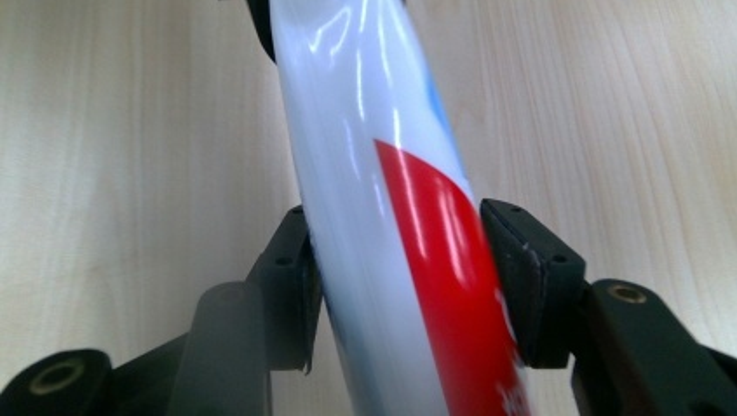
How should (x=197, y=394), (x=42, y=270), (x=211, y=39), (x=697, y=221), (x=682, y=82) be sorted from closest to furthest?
(x=197, y=394)
(x=42, y=270)
(x=211, y=39)
(x=697, y=221)
(x=682, y=82)

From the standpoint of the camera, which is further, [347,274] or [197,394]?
[347,274]

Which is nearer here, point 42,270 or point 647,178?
point 42,270

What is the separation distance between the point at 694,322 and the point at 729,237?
0.06 m

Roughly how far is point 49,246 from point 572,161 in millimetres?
259

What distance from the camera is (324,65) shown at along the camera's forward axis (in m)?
0.07

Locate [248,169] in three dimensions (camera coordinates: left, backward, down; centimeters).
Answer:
(5.8, -18.1, -1.8)

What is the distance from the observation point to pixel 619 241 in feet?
0.67

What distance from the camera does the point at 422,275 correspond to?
0.220 feet

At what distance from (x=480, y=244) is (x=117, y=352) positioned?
0.16m

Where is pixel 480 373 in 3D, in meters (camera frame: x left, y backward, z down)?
(-0.020, -0.067, 0.029)

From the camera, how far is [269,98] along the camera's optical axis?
7.55 inches

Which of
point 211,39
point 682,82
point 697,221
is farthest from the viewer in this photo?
point 682,82

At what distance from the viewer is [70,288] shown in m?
0.16

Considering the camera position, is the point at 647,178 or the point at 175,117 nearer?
the point at 175,117

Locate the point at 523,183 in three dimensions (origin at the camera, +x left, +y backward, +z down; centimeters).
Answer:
(-8.4, -20.4, -1.3)

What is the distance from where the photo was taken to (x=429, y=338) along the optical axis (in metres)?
0.07

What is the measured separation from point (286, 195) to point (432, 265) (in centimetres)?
12.6

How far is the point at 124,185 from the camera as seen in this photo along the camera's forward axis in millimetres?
171

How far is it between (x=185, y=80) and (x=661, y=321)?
0.20 metres

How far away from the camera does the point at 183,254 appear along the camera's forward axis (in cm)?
16.8

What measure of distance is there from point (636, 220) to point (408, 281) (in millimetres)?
202

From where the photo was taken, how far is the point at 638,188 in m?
0.21
